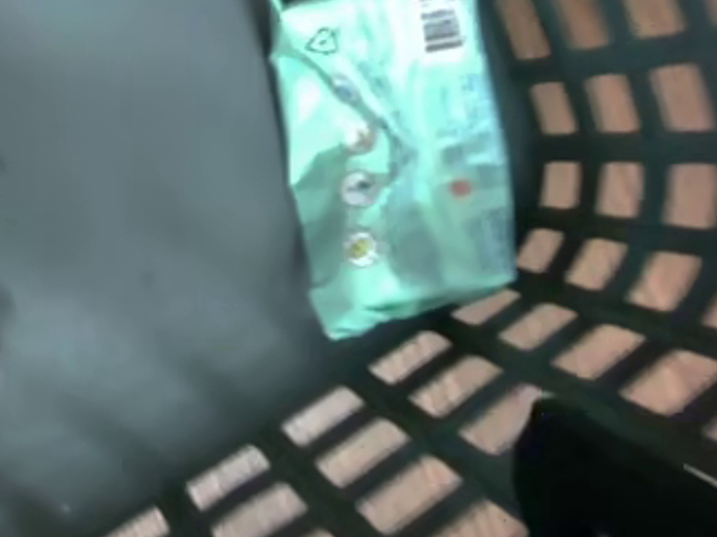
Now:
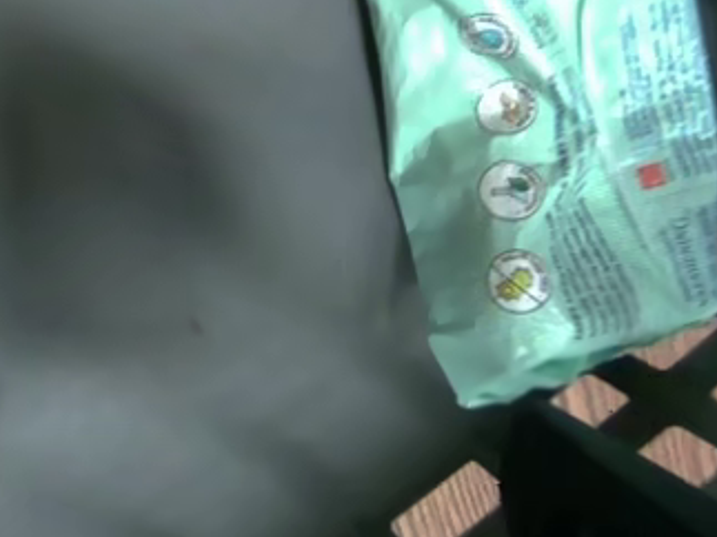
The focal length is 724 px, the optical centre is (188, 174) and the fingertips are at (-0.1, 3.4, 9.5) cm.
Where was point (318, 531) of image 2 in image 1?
[228, 433]
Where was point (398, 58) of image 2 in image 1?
[291, 104]
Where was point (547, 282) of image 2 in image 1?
[380, 248]
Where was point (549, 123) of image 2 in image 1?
[386, 147]
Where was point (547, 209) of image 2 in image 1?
[383, 202]
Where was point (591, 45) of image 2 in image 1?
[420, 100]
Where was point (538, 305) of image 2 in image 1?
[373, 262]
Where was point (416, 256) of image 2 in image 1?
[306, 239]
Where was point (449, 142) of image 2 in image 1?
[325, 160]
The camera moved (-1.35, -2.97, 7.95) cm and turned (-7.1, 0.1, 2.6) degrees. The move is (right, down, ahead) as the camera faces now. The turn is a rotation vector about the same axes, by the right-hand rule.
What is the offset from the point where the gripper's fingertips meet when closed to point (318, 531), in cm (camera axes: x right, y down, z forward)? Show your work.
In image 1: (228, 433)
Lens distortion: small
Without the rotation = (228, 433) rotated by (7.1, -0.1, -2.6) degrees = (235, 334)
Disparity in y = 334 - 531 = -197 px
Pixels from centre = 334 - 174 = 160 px
Depth = (focal length × move down - pixels from centre × move ahead) / disparity = (724 × (-2.97) - 160 × 7.95) / (-197) = (-2150.28 - 1272) / (-197) = -3422.28 / (-197) = 17.4 cm
Right of the camera = (x - centre x) × depth / focal length = (318 - 188) × 17.4 / 724 = 3.1 cm
Down from the camera = (y - centre y) × depth / focal length = (531 - 174) × 17.4 / 724 = 8.6 cm
From the fingertips = (right, down, depth) - fingertips = (3.1, 8.6, 17.4) - (-0.1, 3.4, 9.5) = (3.2, 5.2, 7.9) cm
If I closed now, would that point be between the fingertips? no
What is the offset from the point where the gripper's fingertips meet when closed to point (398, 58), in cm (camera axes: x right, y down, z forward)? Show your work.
In image 1: (291, 104)
Lens distortion: small
Without the rotation = (291, 104) rotated by (7.1, -0.1, -2.6) degrees = (286, 7)
Disparity in x = 286 - 398 = -112 px
Pixels from centre = 286 - 188 = 98 px
Depth = (focal length × move right - pixels from centre × move ahead) / disparity = (724 × (-1.35) - 98 × 7.95) / (-112) = (-977.4 - 779.1) / (-112) = -1756.5 / (-112) = 15.7 cm
Right of the camera = (x - centre x) × depth / focal length = (398 - 188) × 15.7 / 724 = 4.6 cm
Down from the camera = (y - centre y) × depth / focal length = (58 - 174) × 15.7 / 724 = -2.5 cm
From the fingertips = (right, down, depth) - fingertips = (4.6, -2.5, 15.7) - (-0.1, 3.4, 9.5) = (4.7, -5.9, 6.2) cm
If I closed now, would that point be between the fingertips? no
